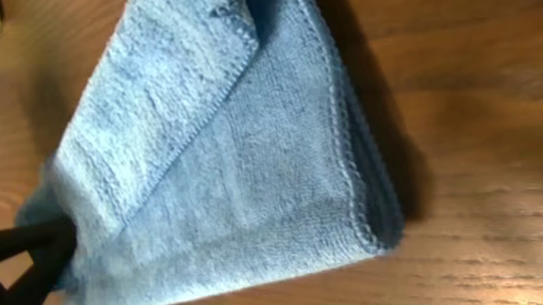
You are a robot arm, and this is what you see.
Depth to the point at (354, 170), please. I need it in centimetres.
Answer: 13.0 centimetres
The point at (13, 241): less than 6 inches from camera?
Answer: no
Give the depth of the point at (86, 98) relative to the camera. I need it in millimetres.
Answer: 238 millimetres
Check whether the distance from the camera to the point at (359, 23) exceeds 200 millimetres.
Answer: no
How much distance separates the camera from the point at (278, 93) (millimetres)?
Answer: 156 millimetres
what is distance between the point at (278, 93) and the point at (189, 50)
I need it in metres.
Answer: 0.039 metres
